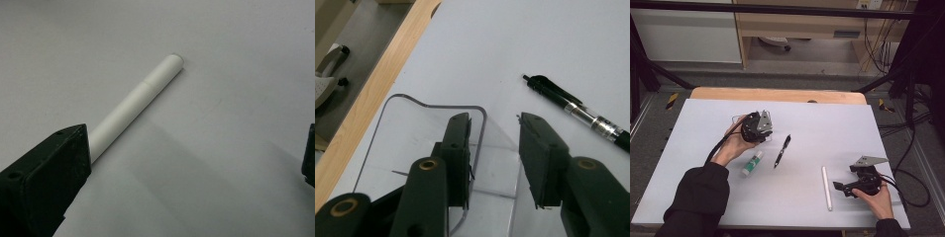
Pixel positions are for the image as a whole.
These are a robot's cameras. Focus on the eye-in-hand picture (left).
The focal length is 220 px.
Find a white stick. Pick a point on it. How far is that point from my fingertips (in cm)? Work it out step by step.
Where the fingertips would meet: pixel (192, 128), depth ≈ 11.2 cm
White stick: pixel (135, 102), depth ≈ 13.5 cm
Forward = object depth - fingertip depth = 13.5 - 11.2 = 2.3 cm
Right of the fingertips ≈ -3.3 cm
Down from the fingertips ≈ -1.4 cm
Total distance = sqrt(forward^2 + right^2 + down^2) = sqrt(2.3^2 + (-3.3)^2 + (-1.4)^2) = 4.3 cm
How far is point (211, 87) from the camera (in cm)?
13.6
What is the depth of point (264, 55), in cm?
14.2
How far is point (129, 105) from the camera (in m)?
0.133
